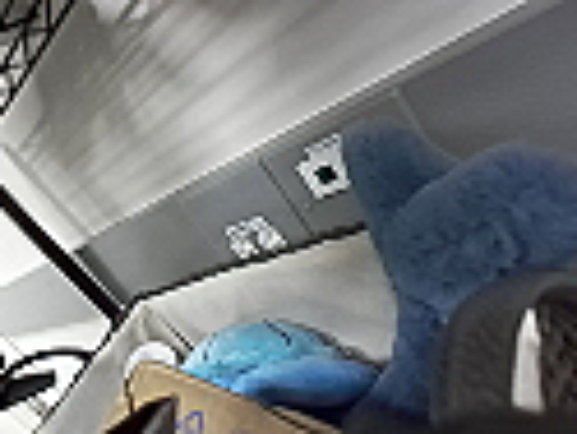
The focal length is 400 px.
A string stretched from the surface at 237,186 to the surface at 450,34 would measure 19.9 centimetres.
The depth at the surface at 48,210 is 62.6 centimetres.
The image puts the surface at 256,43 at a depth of 32.4 centimetres.
